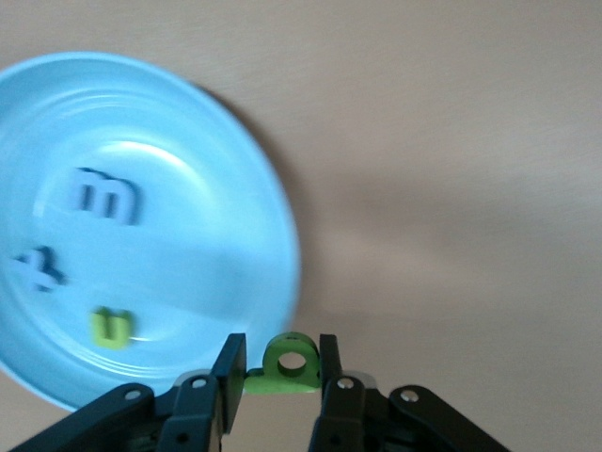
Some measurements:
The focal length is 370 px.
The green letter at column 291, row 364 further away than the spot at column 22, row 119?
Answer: Nope
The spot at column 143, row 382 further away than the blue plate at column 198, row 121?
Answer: Yep
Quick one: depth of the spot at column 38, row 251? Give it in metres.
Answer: Roughly 0.207 m
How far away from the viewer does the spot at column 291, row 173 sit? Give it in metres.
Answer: Roughly 0.193 m
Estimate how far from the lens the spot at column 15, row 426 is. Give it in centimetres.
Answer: Roughly 25.3 cm
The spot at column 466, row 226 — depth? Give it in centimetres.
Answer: Roughly 19.1 cm
